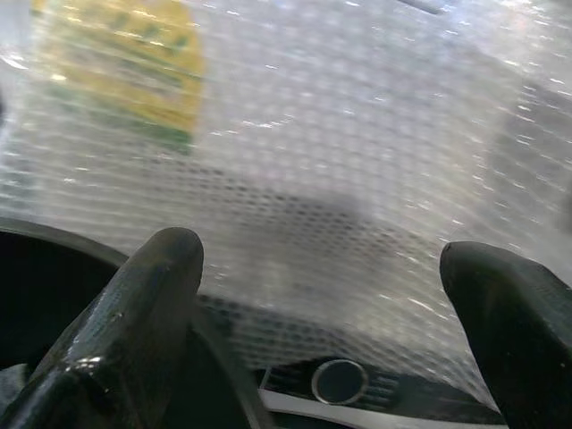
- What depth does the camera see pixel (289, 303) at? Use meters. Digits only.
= 0.242
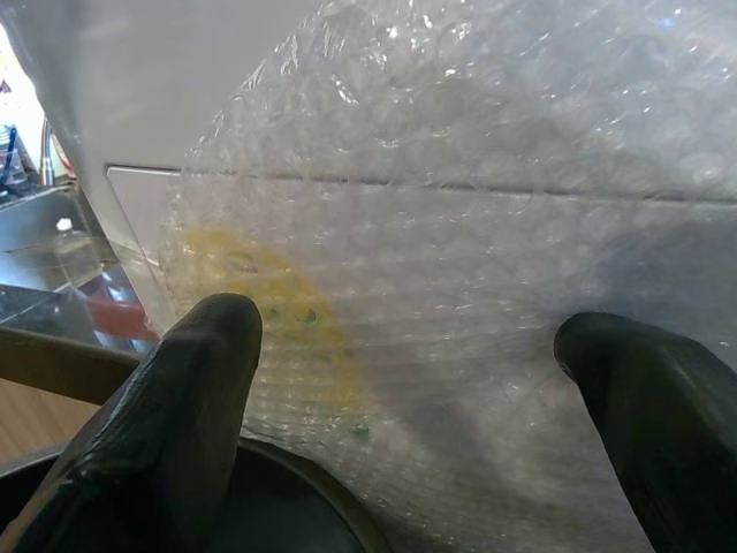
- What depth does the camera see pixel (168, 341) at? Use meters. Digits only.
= 0.073
